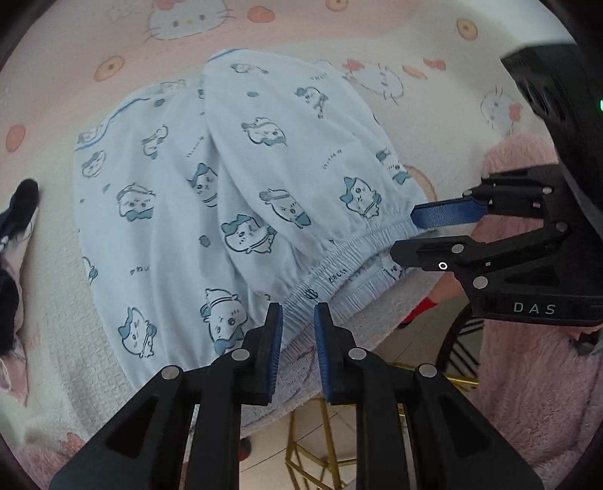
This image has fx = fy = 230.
Measured from the camera, the point at [264, 125] is 18.0 cm away.
Measured from the camera, the point at [242, 314] is 14.7 cm away.
Measured from the camera, the point at [273, 143] is 17.4 cm away.
